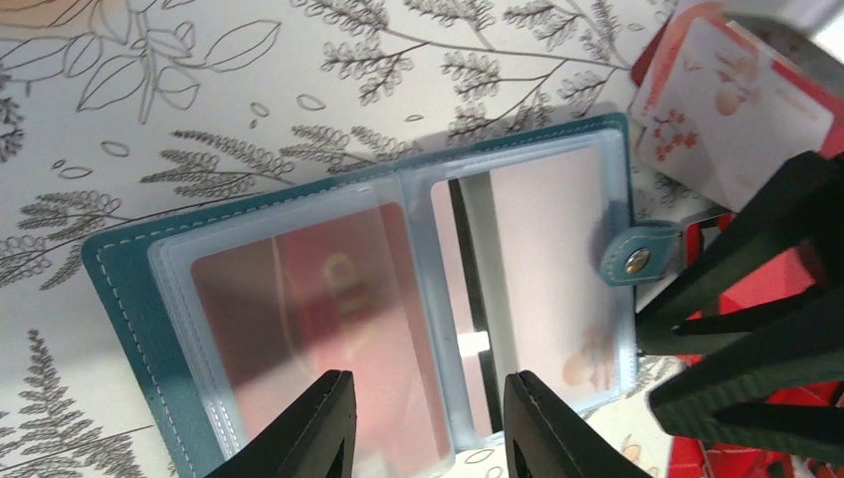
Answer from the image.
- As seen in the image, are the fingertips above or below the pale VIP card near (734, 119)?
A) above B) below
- B
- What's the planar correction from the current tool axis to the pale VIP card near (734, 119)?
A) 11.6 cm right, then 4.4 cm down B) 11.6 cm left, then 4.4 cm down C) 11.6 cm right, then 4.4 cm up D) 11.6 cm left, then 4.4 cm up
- C
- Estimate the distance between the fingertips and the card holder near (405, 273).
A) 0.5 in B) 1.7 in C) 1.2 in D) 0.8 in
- B
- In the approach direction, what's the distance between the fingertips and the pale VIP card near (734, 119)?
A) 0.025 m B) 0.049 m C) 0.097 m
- C
